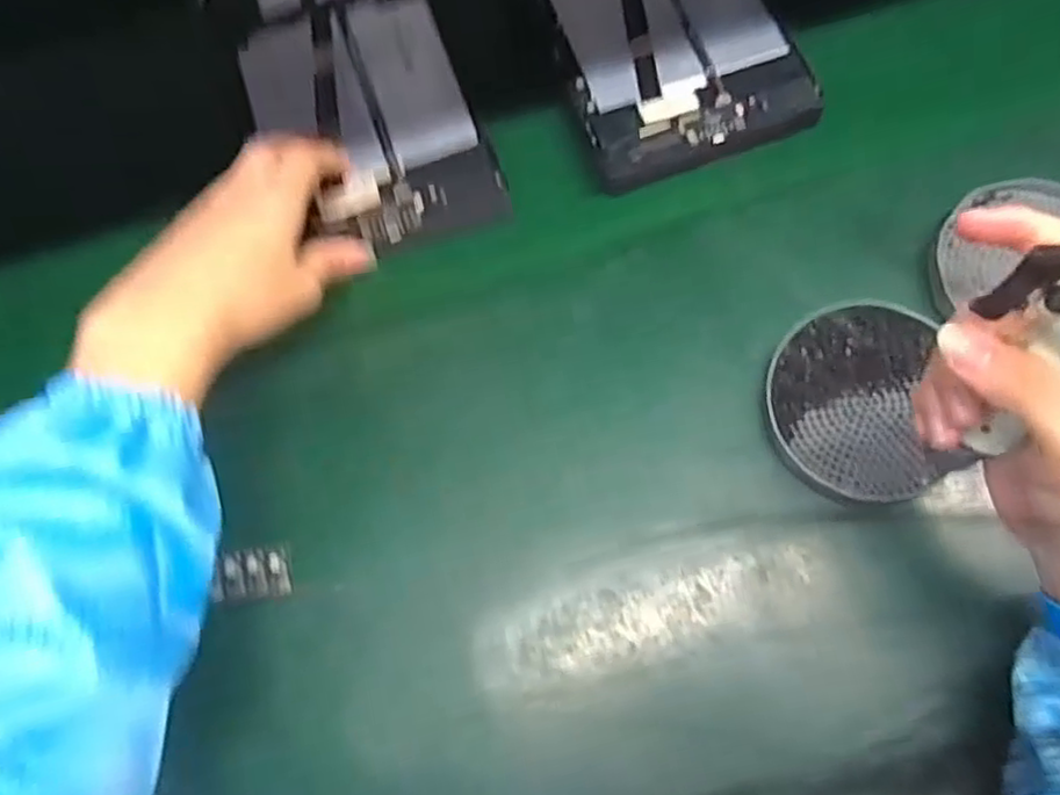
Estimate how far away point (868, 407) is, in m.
0.428
